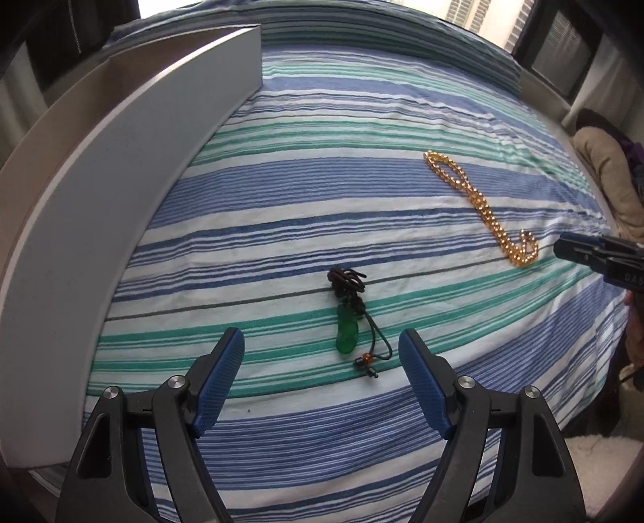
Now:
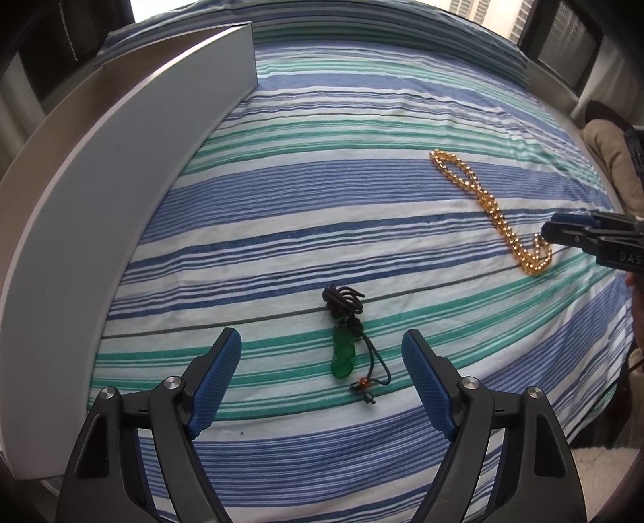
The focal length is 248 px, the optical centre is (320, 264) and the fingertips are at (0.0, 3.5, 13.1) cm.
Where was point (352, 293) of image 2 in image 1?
[355, 274]
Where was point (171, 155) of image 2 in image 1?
[178, 149]
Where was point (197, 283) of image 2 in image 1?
[207, 265]
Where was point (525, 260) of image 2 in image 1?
[513, 253]
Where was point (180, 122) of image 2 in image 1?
[192, 116]
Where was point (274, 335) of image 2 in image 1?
[281, 314]
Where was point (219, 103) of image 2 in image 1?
[226, 101]
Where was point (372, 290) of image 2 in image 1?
[372, 274]
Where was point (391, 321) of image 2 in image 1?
[390, 302]
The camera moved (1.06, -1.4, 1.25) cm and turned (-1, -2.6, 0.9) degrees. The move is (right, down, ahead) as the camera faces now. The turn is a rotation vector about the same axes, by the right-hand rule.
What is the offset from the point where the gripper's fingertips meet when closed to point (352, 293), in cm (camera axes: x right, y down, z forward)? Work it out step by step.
Same point in image 1: (355, 274)
Lens distortion: small
Without the rotation = (355, 274) rotated by (1, 2.6, -0.9) degrees = (367, 269)
Parallax in y = 269 - 293 = -24 px
Pixels from centre = 269 - 264 = 5 px
Depth = (focal length × move down - pixels from centre × move ahead) / parallax = (248 × (-1.4) - 5 × 1.25) / (-24) = (-347.2 - 6.25) / (-24) = -353.45 / (-24) = 14.7 cm
Right of the camera = (x - centre x) × depth / focal length = (352 - 320) × 14.7 / 248 = 1.9 cm
Down from the camera = (y - centre y) × depth / focal length = (293 - 264) × 14.7 / 248 = 1.7 cm
Offset = (right, down, depth) - fingertips = (1.9, 1.7, 14.7) - (0.0, 3.5, 13.1) = (1.9, -1.8, 1.6) cm
Would the fingertips close on that exact spot? no
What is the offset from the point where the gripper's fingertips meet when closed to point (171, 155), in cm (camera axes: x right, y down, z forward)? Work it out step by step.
Same point in image 1: (178, 149)
Lens distortion: too large to triangulate
Depth by eye ≈ 17.0 cm
Right of the camera ≈ -12.9 cm
Down from the camera ≈ -9.5 cm
Offset = (right, down, depth) - fingertips = (-12.9, -9.5, 17.0) - (0.0, 3.5, 13.1) = (-12.9, -13.0, 3.9) cm
Would the fingertips close on that exact spot? no
